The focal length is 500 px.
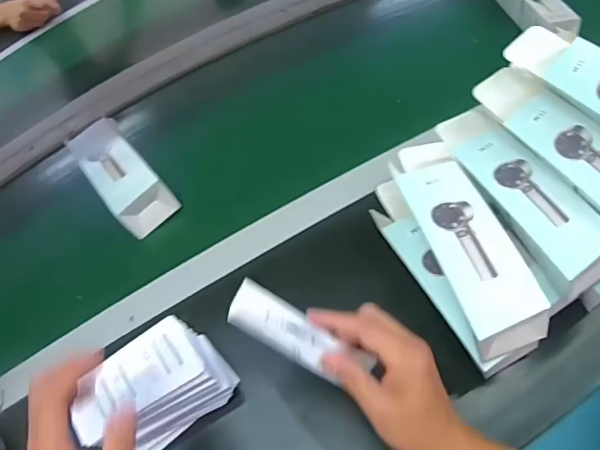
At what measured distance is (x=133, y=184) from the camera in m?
0.520

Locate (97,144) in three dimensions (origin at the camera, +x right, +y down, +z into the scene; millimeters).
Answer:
(-245, -103, 573)

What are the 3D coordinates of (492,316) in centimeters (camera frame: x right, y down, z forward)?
(13.4, 6.1, 32.8)

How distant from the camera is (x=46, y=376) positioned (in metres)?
0.251

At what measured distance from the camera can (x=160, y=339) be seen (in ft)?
1.291

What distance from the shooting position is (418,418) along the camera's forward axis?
1.022 feet

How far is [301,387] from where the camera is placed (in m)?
0.440

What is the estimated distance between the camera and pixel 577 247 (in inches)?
13.65

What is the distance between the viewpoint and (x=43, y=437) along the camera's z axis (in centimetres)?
23.8

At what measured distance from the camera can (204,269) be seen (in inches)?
20.11

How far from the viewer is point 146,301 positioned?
0.502 meters
